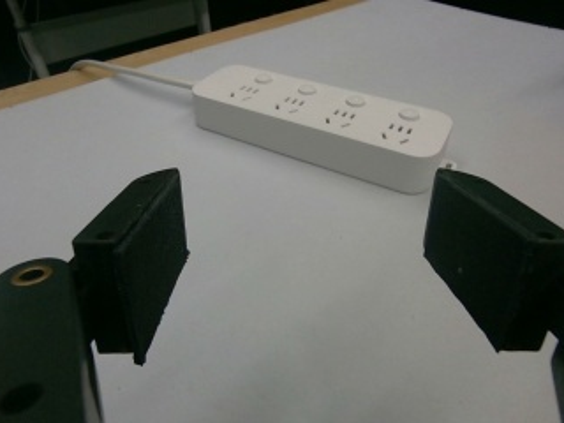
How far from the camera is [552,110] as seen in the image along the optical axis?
35.0 cm

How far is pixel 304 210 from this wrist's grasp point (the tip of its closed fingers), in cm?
14.7

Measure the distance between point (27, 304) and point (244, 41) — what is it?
1.619ft

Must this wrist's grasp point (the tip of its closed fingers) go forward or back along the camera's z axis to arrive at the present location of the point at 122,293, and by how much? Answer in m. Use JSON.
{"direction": "back", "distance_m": 0.034}

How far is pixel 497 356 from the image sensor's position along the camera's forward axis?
0.583ft

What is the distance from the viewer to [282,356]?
18.0cm

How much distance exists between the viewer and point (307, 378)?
172 mm

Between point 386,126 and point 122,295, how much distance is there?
0.791ft

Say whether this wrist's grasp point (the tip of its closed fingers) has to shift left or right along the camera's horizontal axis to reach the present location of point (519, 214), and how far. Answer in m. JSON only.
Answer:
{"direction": "right", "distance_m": 0.047}

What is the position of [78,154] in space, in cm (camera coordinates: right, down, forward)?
(-16.5, -4.7, 30.9)

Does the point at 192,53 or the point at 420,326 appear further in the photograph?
the point at 192,53

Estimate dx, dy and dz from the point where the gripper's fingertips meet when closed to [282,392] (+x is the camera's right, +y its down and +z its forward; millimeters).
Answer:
(-4, 84, 60)

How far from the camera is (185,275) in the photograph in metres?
0.216

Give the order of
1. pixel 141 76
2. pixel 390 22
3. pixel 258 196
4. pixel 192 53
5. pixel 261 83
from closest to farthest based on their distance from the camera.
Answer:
pixel 258 196 < pixel 261 83 < pixel 141 76 < pixel 192 53 < pixel 390 22

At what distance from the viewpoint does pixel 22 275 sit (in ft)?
0.236

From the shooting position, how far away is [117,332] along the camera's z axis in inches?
3.03

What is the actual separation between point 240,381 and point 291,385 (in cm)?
2.3

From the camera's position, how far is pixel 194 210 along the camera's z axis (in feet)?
0.840

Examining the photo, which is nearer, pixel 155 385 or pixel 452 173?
pixel 452 173

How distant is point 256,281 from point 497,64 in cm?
39.2

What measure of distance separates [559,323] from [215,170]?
245 mm

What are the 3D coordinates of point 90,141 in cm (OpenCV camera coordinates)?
(-16.2, -5.9, 32.2)

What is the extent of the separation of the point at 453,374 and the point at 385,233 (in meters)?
0.090

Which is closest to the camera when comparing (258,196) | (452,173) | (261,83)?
(452,173)

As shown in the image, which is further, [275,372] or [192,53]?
[192,53]

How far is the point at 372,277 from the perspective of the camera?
21.3 cm

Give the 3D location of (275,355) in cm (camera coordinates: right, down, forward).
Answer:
(-0.3, 6.8, 18.0)
